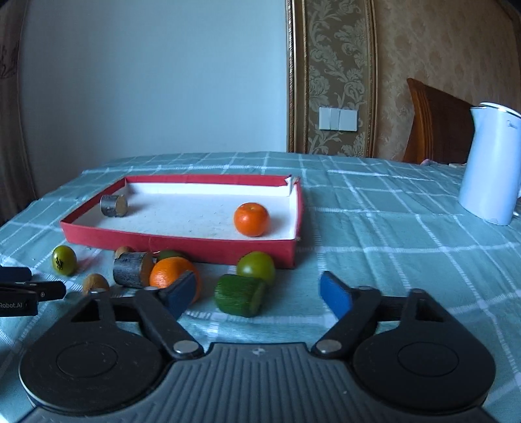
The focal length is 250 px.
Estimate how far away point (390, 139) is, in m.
1.019
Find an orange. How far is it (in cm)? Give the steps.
Location: (250, 216)
Endpoints: (233, 219), (269, 219)
Apparent size = 269 − 233 = 36 px
Physical size ≈ 4.2 cm
Depth = focal length × physical size / apparent size = 250 × 4.2 / 36 = 29.2 cm
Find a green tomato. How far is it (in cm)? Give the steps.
Location: (256, 265)
Endpoints: (239, 260), (275, 271)
Apparent size = √((275 − 239)² + (271 − 260)²) = 38 px
Physical size ≈ 3.2 cm
Depth = focal length × physical size / apparent size = 250 × 3.2 / 38 = 21.1 cm
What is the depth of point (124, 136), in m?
0.852
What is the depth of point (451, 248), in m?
0.257
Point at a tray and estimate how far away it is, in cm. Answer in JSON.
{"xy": [185, 213], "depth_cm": 34.9}
